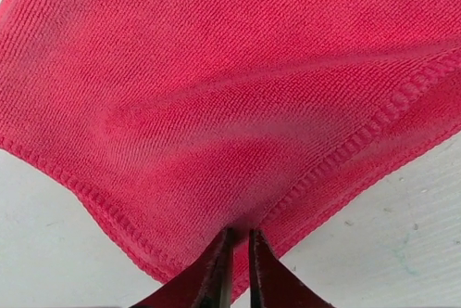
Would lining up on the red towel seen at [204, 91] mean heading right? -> Nope.
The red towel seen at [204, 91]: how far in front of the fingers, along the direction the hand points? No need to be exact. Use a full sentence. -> The forward distance from the fingertips along the gripper's axis to the red towel seen at [204, 91] is 0.03 meters.
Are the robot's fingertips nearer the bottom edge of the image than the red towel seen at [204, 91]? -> Yep.
